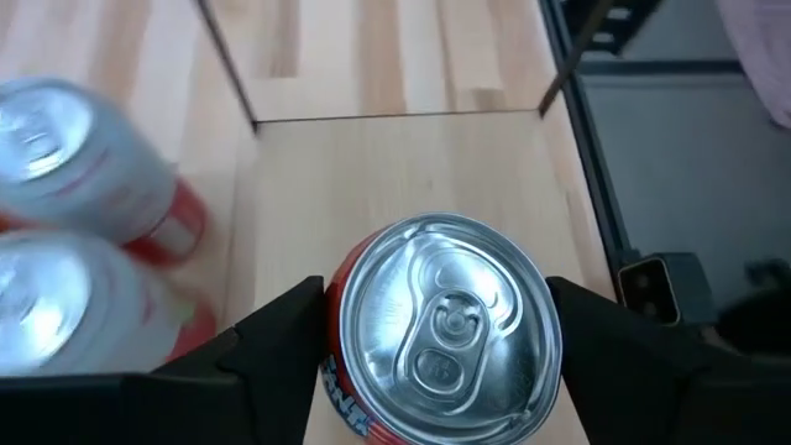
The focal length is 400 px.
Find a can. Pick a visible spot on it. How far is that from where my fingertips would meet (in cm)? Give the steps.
Where the fingertips would meet: at (436, 298), depth ≈ 11.0 cm
Can: at (440, 366), depth ≈ 9.4 cm
Ahead = object depth − fingertip depth = 9.4 − 11.0 = -1.6 cm
Right of the fingertips ≈ 0.0 cm
Down from the fingertips ≈ 1.3 cm
Straight-line distance = √(ahead² + right² + down²) = √((-1.6)² + 0.0² + 1.3²) = 2.1 cm
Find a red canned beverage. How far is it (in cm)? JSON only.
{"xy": [97, 319], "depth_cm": 15.5}
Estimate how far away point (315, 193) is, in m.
0.26
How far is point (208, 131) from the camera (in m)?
0.33
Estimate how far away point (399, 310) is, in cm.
9.6
